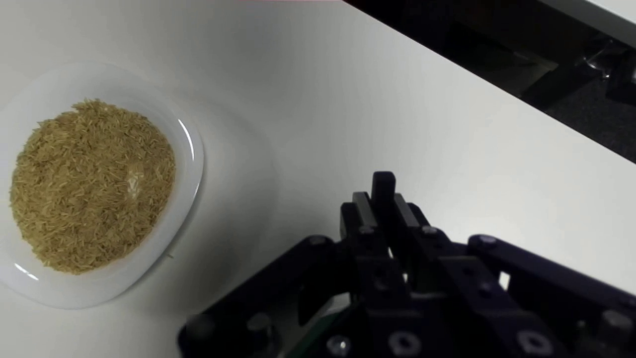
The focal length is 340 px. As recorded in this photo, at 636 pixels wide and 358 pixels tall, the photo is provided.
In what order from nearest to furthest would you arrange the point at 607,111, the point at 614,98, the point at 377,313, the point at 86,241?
the point at 377,313
the point at 86,241
the point at 614,98
the point at 607,111

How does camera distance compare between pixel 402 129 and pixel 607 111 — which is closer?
pixel 402 129

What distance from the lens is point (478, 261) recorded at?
0.101 m

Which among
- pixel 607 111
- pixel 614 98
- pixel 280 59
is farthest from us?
pixel 607 111

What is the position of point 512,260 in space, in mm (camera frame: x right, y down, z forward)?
(65, 26, 110)

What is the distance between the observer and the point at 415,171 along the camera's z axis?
0.329 m

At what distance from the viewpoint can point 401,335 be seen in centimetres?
7.2

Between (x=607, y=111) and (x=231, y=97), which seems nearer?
(x=231, y=97)

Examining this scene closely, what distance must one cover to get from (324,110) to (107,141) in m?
0.220

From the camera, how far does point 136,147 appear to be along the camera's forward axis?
0.335m

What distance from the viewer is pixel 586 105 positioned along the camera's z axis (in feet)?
3.559

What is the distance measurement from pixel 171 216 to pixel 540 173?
349mm

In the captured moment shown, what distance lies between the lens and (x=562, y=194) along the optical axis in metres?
0.319

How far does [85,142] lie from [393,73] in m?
0.317

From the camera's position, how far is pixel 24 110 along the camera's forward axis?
1.089 ft

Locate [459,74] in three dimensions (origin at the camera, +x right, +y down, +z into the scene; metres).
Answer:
(0.149, -0.106, 0.347)

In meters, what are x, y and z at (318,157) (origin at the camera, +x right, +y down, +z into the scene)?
(0.005, -0.021, 0.337)

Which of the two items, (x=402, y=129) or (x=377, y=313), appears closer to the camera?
(x=377, y=313)

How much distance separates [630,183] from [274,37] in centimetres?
37.5

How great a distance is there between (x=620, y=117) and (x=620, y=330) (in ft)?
4.595

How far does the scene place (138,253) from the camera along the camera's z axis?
0.306 metres

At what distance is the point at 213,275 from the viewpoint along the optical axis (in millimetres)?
319

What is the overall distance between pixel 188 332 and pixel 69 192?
12.56 inches
